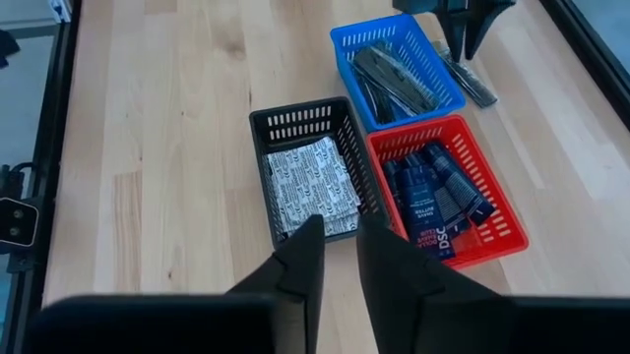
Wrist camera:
Prompt: what depth is the spot at pixel <605, 274> at
Reply in plain English.
Response: 34.0 centimeters from the camera.

Prompt: Find the distance between the spot at pixel <393, 35> and the camera. Reply in plain English.
Response: Close to 42.5 centimeters.

Prompt: Work out how far the spot at pixel <270, 154> is from the camera's viewpoint. Reply in plain English.
Response: The camera is 36.8 centimeters from the spot at pixel <270, 154>.

Prompt: How far does the camera sit from the spot at pixel <480, 290>? Reply in plain English.
Response: Close to 6.1 centimeters.

Prompt: As seen in the photo, which lies farther from the camera: the spot at pixel <520, 258> or the spot at pixel <403, 29>? Reply in plain English.
Response: The spot at pixel <403, 29>.

